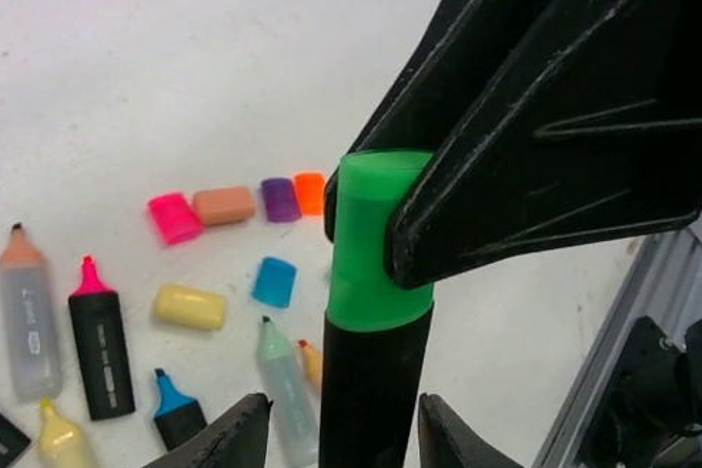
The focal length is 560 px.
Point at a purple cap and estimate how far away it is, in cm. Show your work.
Pixel: (277, 190)
Endpoints: (276, 178), (285, 221)
Apparent size = sqrt((285 - 276)^2 + (221 - 178)^2) = 44 px
Physical size: about 3.3 cm
Distance from the camera = focal length * physical size / apparent size = 560 * 3.3 / 44 = 42.0 cm
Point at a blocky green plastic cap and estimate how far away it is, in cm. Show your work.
Pixel: (368, 303)
Endpoints: (380, 151), (380, 328)
Apparent size = 328 - 151 = 177 px
Physical size: about 3.4 cm
Distance from the camera = focal length * physical size / apparent size = 560 * 3.4 / 177 = 10.8 cm
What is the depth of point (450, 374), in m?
0.448
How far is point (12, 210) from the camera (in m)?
0.329
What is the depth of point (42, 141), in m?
0.353
